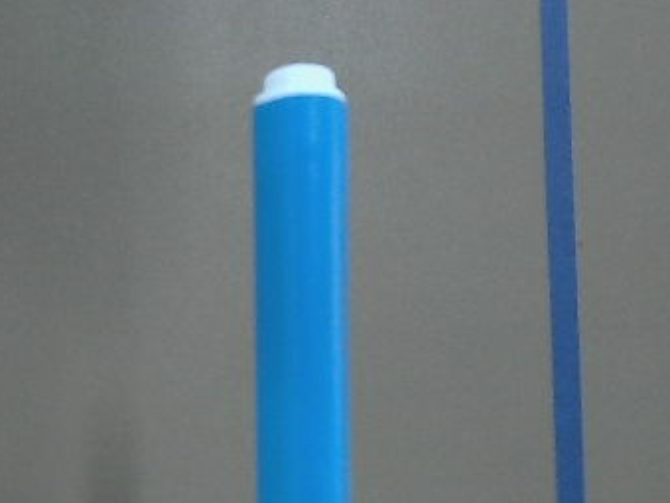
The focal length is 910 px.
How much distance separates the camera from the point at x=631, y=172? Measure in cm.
It's about 33.9 cm away.
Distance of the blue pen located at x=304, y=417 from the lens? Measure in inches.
The blue pen located at x=304, y=417 sits about 4.9 in away.
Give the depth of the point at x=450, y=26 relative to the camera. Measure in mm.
That's 333 mm.
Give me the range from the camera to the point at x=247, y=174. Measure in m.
0.312 m or so.
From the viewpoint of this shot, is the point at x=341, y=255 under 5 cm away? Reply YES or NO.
NO
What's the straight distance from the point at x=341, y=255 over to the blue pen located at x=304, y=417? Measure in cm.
Around 2.3 cm, point to point.
